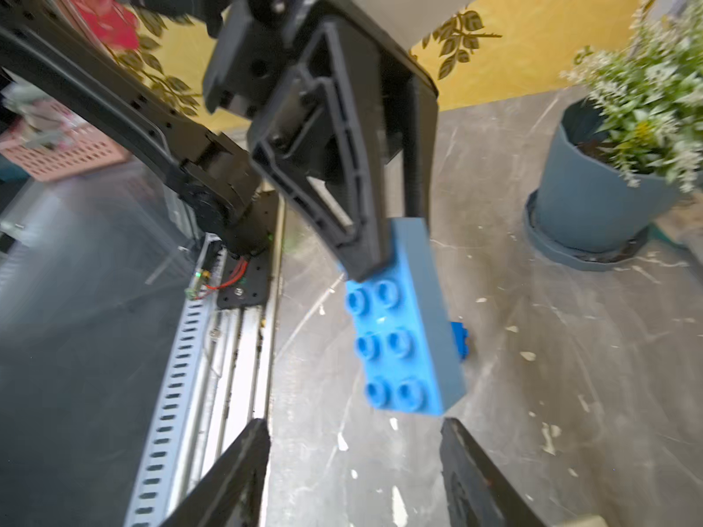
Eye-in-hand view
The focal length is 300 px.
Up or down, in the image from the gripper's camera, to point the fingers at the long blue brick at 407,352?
Up
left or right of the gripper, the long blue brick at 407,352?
Right
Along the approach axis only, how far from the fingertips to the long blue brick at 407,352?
~0.015 m
